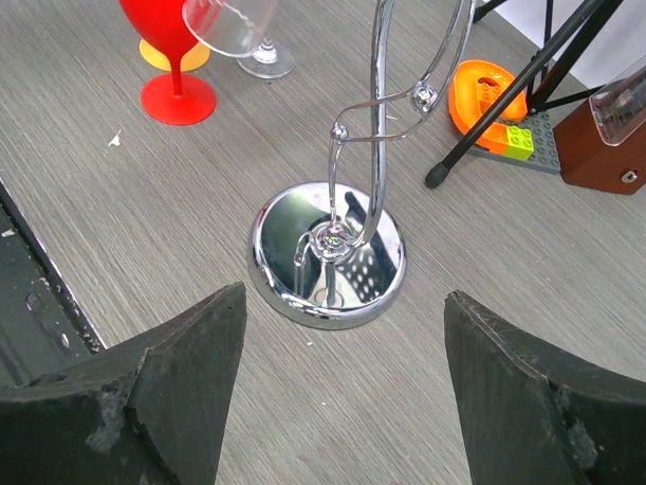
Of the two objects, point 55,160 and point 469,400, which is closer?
point 469,400

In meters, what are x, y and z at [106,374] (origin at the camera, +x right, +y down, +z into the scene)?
(-0.037, 0.023, 0.080)

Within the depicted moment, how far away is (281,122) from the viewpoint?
0.50 metres

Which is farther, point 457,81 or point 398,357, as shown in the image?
point 457,81

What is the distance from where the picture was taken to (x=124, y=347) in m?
0.10

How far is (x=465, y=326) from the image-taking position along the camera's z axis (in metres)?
0.12

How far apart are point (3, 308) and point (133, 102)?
23.5 cm

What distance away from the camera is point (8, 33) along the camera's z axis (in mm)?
497

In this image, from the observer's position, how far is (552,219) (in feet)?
1.66

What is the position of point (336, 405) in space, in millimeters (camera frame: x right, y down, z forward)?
(11, 129, 362)

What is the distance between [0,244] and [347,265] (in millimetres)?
282

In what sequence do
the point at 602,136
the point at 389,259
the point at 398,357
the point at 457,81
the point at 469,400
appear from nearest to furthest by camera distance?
the point at 469,400, the point at 398,357, the point at 389,259, the point at 602,136, the point at 457,81

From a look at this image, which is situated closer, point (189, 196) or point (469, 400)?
point (469, 400)

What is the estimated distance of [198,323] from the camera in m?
0.11

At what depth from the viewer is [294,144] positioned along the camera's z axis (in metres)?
0.49

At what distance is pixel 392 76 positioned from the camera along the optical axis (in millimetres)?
581

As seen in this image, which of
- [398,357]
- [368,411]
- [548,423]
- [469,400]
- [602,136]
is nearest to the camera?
[548,423]

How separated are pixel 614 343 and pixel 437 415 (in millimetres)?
213

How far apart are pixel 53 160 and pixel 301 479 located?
0.35m

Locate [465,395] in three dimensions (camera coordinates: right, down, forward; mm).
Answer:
(38, 40, 118)

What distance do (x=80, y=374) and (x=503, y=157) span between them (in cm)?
53.3

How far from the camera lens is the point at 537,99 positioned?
0.56 meters

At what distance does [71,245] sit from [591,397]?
413 mm
